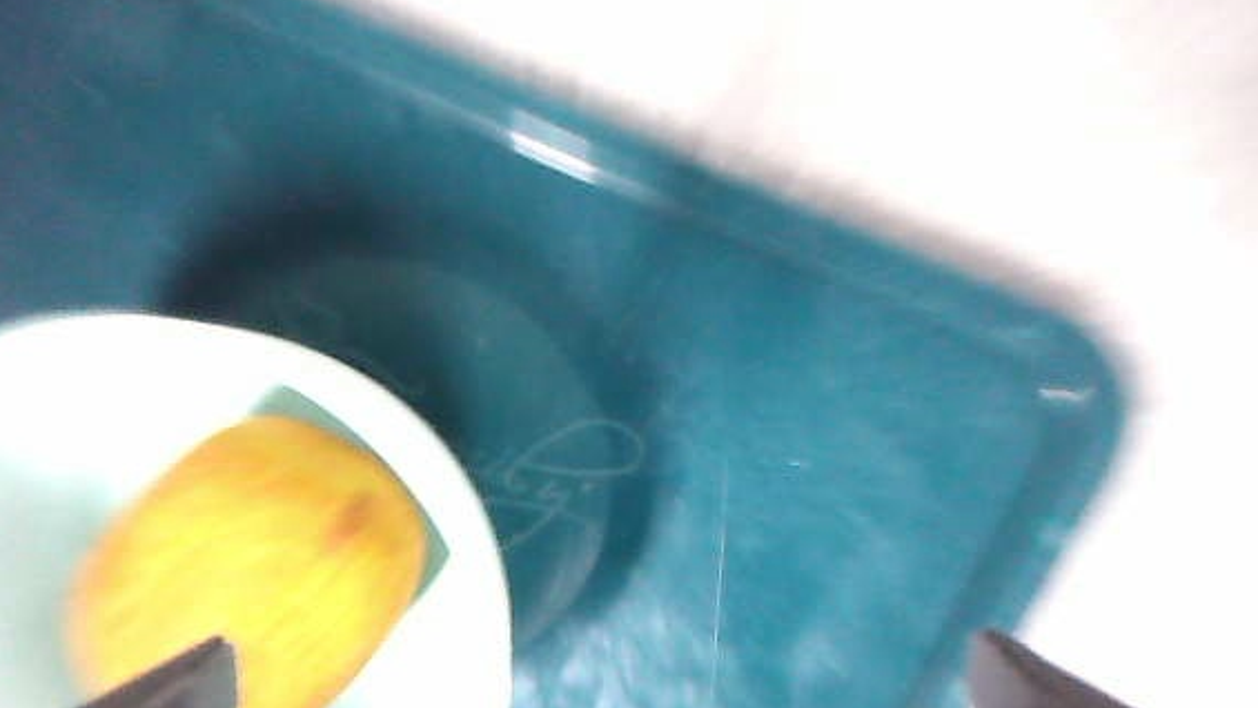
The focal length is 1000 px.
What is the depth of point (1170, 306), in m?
0.194
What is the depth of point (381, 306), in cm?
20.9
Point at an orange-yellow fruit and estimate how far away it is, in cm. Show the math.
Pixel: (281, 539)
Opposite edges: (149, 490), (344, 685)
Span in pixels = √((344 - 149)² + (685 - 490)²) = 276 px
Physical span ≈ 5.1 cm
Depth = focal length · physical span / span in pixels = 1000 · 5.1 / 276 = 18.5 cm
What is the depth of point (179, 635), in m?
0.180
